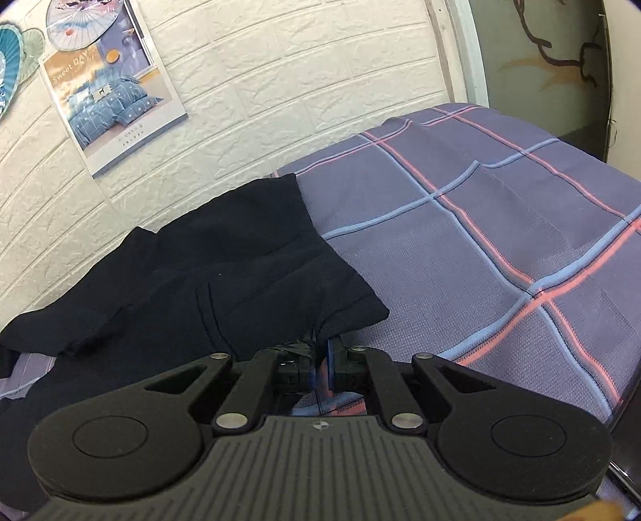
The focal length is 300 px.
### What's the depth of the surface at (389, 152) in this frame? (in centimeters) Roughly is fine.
38 cm

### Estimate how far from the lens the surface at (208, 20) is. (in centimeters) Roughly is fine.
33 cm

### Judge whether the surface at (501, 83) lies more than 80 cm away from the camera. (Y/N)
N

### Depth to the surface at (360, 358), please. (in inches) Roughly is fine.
4 in

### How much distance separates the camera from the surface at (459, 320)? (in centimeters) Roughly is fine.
20 cm

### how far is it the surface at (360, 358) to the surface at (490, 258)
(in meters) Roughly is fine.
0.19 m

